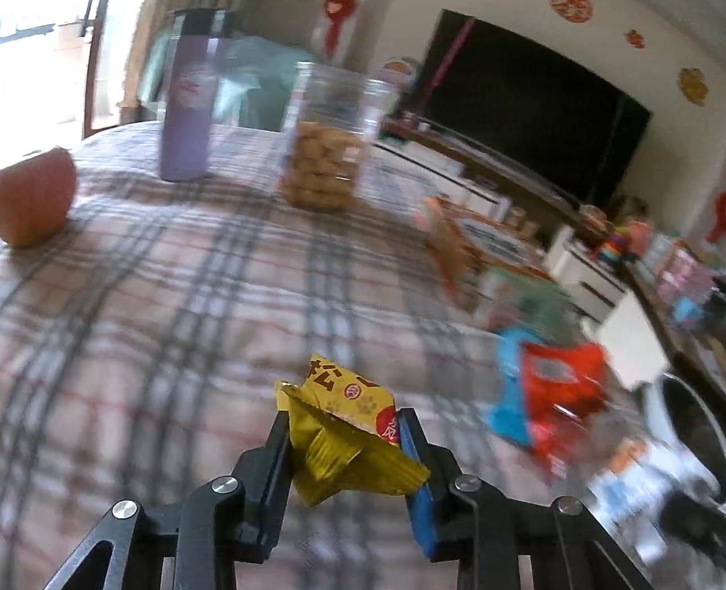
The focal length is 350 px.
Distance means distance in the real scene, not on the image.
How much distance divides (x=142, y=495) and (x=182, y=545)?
0.221 ft

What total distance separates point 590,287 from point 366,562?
176.2cm

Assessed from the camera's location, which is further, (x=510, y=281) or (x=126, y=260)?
(x=510, y=281)

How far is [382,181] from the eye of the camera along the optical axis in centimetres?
46.9

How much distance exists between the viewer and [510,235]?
40.0 centimetres

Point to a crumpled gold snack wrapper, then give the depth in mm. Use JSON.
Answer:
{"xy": [343, 431], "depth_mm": 82}

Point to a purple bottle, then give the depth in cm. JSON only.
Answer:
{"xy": [188, 110], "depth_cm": 27.2}

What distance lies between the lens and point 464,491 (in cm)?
7.1

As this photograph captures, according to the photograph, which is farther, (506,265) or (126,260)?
(506,265)

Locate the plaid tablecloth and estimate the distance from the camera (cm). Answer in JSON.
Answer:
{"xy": [118, 312], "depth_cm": 15.7}

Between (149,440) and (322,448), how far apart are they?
0.265 feet

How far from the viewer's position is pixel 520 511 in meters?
0.07

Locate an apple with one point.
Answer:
(31,197)

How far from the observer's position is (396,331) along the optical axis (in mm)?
222

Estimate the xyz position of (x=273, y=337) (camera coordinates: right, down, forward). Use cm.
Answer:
(-4.9, 2.3, 18.4)

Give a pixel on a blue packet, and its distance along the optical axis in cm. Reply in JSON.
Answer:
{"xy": [506, 390], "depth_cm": 20.6}

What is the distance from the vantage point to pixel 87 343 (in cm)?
12.9

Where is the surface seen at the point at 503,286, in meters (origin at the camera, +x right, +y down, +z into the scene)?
(0.108, -0.008, 0.252)

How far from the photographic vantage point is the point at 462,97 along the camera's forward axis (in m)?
1.53

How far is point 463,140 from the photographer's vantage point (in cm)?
164.0

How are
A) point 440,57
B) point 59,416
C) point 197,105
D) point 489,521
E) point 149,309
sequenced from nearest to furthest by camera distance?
point 489,521 → point 59,416 → point 149,309 → point 197,105 → point 440,57

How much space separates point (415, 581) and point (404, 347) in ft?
0.44
